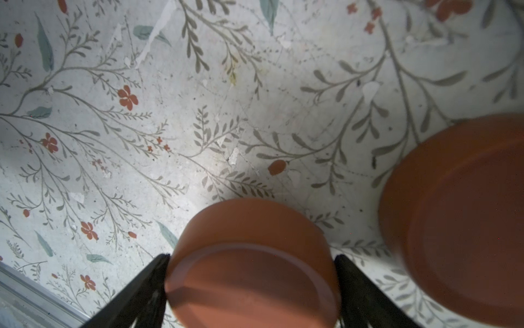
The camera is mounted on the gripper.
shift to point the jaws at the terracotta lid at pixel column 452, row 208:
Right 3 inches and up 2 inches.
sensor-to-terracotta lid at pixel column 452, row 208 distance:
3 inches.
